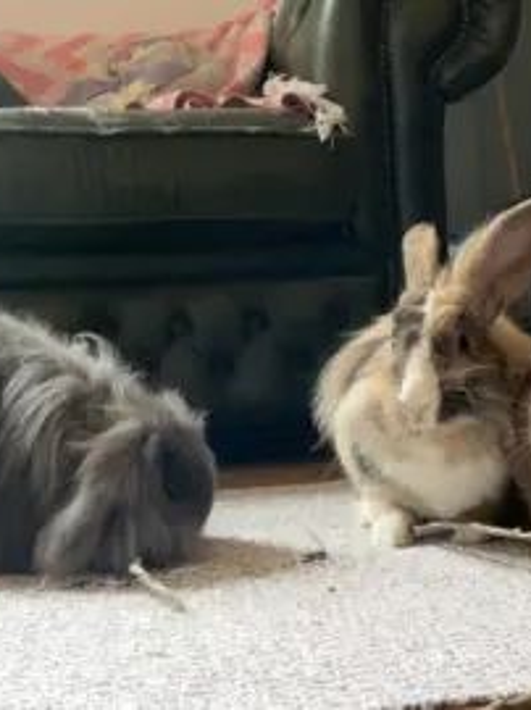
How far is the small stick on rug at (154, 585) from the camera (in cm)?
98.6
